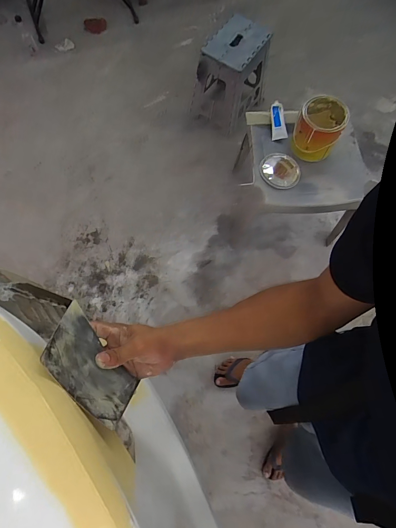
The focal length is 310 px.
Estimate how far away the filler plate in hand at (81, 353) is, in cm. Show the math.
Edges: (56, 327), (124, 412)
Real span ≈ 12.7 cm
Span in the image = √((124 − 56)² + (412 − 327)²) = 109 px
Distance = focal length × real span / span in the image = 310 × 12.7 / 109 = 36.1 cm
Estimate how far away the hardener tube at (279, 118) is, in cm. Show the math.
Edges: (277, 101), (279, 140)
Real span ≈ 14.9 cm
Span in the image = √((279 − 277)² + (140 − 101)²) = 39 px
Distance = focal length × real span / span in the image = 310 × 14.9 / 39 = 118.4 cm
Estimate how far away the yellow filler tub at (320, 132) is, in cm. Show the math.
Edges: (335, 97), (298, 158)
Real span ≈ 25.3 cm
Span in the image = √((335 − 298)² + (158 − 97)²) = 71 px
Distance = focal length × real span / span in the image = 310 × 25.3 / 71 = 110.5 cm
